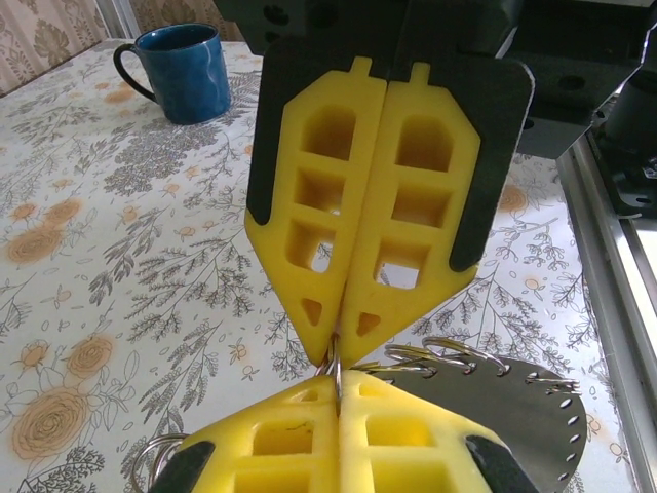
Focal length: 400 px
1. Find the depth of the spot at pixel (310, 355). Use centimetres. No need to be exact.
9 cm
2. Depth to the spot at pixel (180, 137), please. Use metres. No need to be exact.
0.45 m
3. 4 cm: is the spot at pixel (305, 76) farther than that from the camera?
yes
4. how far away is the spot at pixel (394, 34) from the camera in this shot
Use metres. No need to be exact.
0.08 m
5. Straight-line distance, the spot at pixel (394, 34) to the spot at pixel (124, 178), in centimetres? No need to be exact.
38 cm
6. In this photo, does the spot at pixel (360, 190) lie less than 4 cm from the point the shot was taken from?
no
